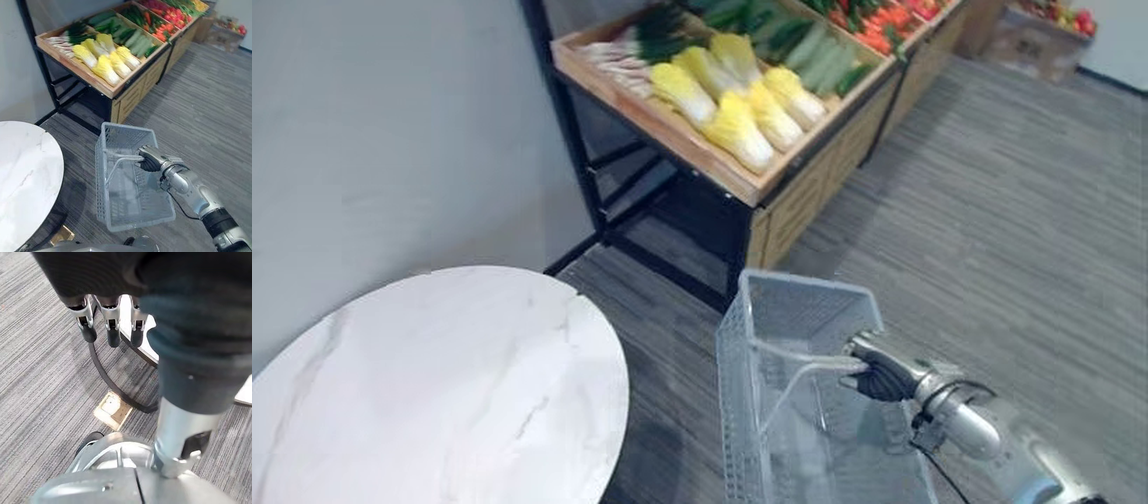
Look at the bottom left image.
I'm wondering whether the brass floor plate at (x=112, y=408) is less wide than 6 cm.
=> Nope.
